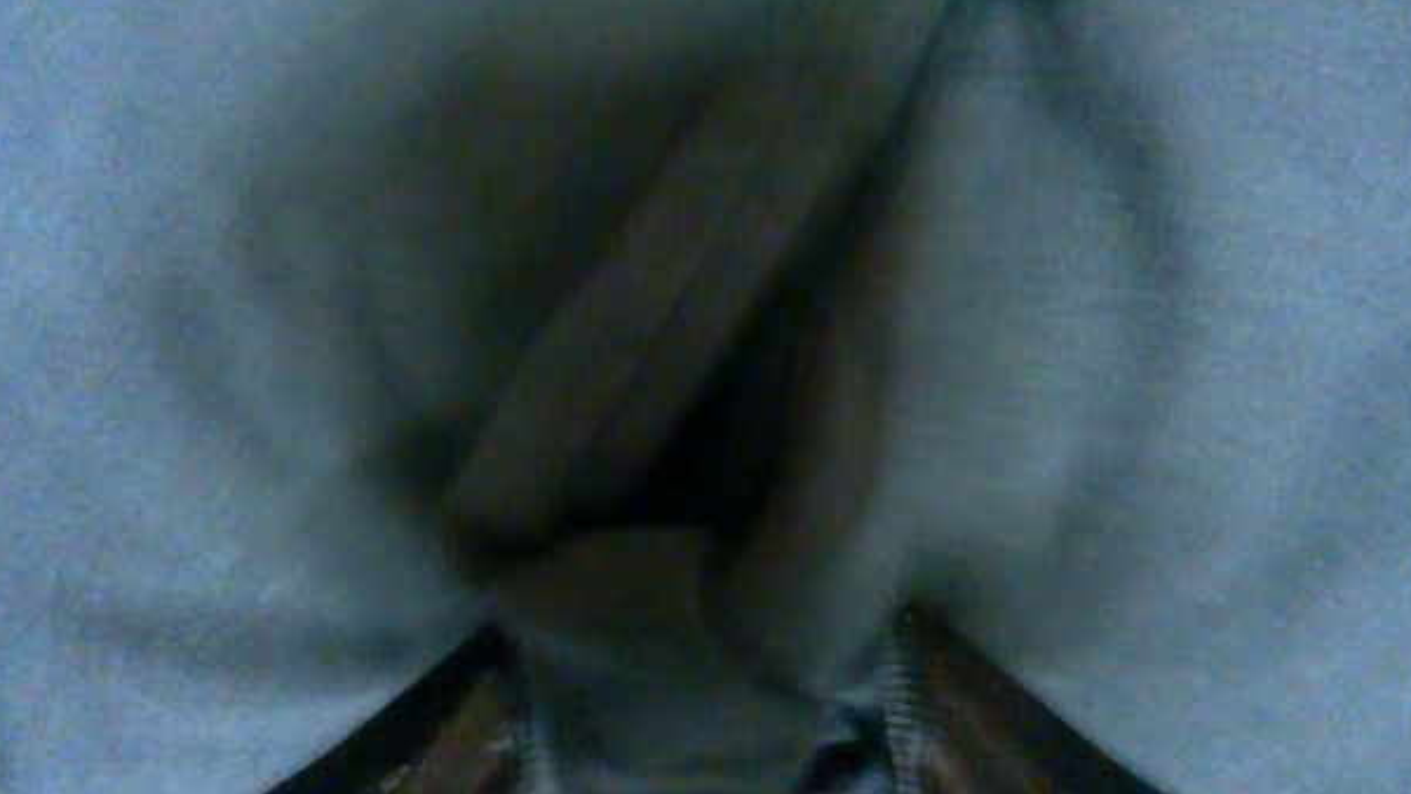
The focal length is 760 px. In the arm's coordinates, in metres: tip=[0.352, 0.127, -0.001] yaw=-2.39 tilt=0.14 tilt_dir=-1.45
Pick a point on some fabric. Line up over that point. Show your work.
Fabric: pixel (325, 149)
Going straight down, the gripper lands at: (714, 650)
Offset right in the picture ≈ -0.040 m
Offset up in the picture ≈ 0.060 m
Picture right, in the arm's axes = (cos(yaw), sin(yaw)) = (cos(-2.39), sin(-2.39)) = (-0.731, -0.683)
Picture up, in the arm's axes = (-sin(yaw), cos(yaw)) = (0.683, -0.731)
Move = offset right · picture right + offset up · picture up = -0.040 · (-0.731, -0.683) + 0.060 · (0.683, -0.731) = (0.070, -0.017) m
New position = tip + move = (0.352, 0.127) + (0.070, -0.017) = (0.422, 0.110) m
Distance to move = √(0.070² + (-0.017)²) = 0.072 m
Lined up to begin with (within 0.02 m)? 0.072 ≥ 0.02, so no
